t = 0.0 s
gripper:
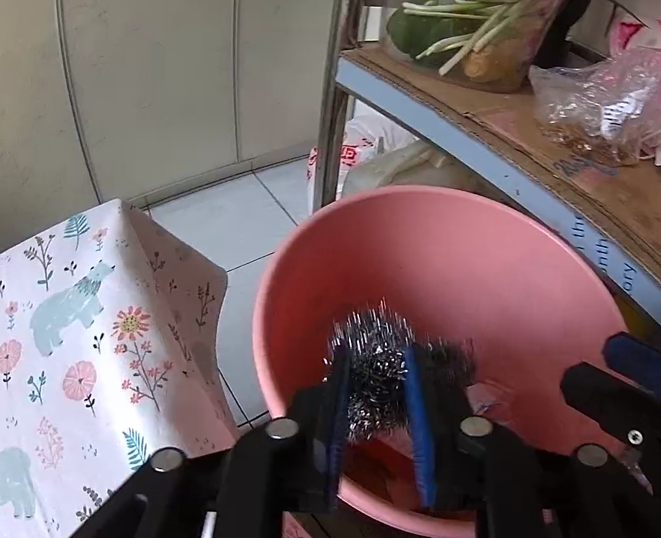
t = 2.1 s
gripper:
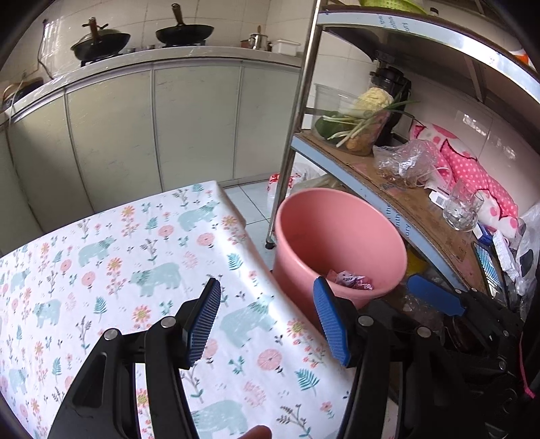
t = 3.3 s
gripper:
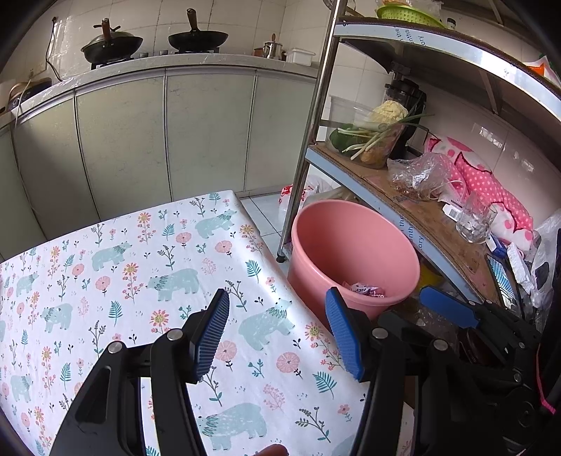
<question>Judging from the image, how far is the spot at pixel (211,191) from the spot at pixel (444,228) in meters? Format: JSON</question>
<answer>{"result_m": 1.012}</answer>
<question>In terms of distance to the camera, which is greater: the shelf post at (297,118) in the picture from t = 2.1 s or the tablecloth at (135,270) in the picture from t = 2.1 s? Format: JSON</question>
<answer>{"result": "shelf post"}</answer>
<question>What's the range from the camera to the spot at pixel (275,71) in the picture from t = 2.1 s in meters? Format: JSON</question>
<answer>{"result_m": 0.788}</answer>
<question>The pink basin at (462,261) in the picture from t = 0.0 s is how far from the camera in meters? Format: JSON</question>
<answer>{"result_m": 0.285}</answer>
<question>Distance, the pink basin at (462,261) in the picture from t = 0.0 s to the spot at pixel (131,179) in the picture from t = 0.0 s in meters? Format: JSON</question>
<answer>{"result_m": 0.855}</answer>
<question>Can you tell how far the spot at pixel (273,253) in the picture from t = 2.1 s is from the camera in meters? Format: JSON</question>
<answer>{"result_m": 0.889}</answer>
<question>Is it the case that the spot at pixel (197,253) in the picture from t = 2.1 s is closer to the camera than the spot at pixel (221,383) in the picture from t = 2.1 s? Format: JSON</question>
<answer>{"result": false}</answer>
